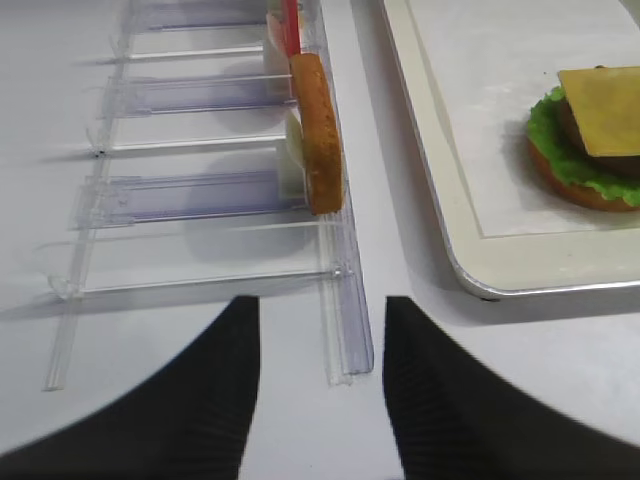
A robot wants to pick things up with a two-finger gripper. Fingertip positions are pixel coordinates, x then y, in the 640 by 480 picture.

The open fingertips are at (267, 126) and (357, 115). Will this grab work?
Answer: Yes

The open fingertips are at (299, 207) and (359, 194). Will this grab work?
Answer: No

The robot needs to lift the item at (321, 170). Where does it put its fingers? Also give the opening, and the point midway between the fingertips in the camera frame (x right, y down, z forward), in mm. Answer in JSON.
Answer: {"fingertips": [[279, 131], [346, 120]], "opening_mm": 41, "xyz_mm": [-5, -54, 291]}

